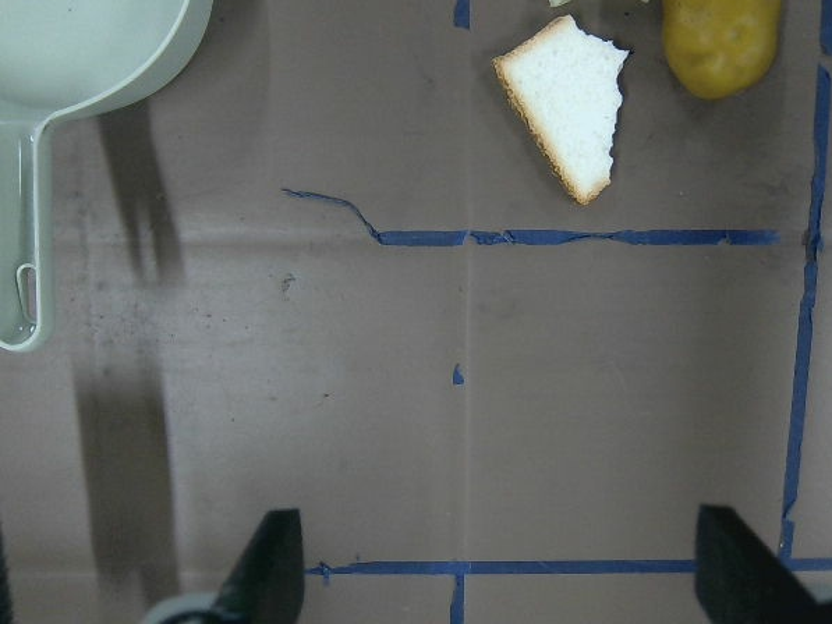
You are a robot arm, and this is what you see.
What's the approach distance from the fingertips to the pale green dustpan near (98, 28)? (Unit: mm) A rough figure will do.
About 273 mm.

If the hand keeps moving straight where it points, how far until the fingertips are level with the handle near (25, 209)? (Unit: mm) A rough figure will do.
About 212 mm.

Relative to the gripper, how far over to the left or right is the handle near (25, 209)? (Unit: mm) A rough figure will do.
250 mm to the left.

